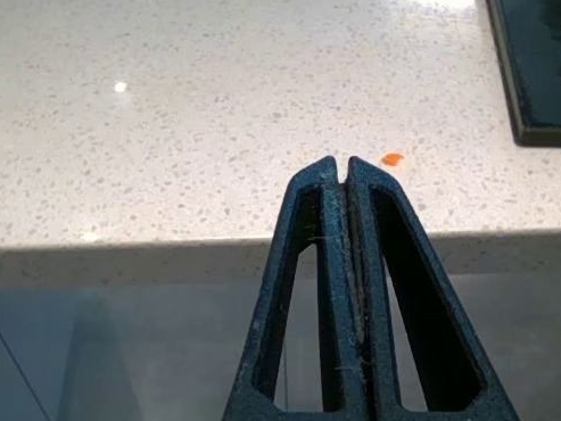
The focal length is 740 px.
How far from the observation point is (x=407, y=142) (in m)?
0.449

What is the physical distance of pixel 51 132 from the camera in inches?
18.14

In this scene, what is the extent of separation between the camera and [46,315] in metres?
1.046

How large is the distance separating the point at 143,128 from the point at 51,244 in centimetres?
10.1

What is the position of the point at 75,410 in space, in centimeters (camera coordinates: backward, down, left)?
(-121.8, 33.1, 33.9)

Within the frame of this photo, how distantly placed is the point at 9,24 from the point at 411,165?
0.314 m

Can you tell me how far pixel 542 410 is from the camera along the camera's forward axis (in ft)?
3.958

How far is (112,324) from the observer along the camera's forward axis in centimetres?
132.3

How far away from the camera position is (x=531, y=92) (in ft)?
1.541

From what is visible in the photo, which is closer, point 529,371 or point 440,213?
point 440,213

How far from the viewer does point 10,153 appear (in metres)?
0.449

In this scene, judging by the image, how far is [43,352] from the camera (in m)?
1.027

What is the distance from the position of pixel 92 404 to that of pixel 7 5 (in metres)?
0.826

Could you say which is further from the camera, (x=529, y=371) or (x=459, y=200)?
(x=529, y=371)

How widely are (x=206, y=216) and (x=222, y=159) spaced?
0.153ft

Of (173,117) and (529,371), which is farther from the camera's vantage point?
(529,371)

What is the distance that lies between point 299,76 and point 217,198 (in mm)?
120

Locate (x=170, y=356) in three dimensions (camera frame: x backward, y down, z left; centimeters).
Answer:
(-128.0, 25.4, 19.1)

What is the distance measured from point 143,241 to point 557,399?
1017 millimetres

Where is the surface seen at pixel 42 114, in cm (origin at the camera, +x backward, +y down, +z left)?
(-47.3, -6.1, 15.1)

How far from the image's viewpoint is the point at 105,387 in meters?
1.242
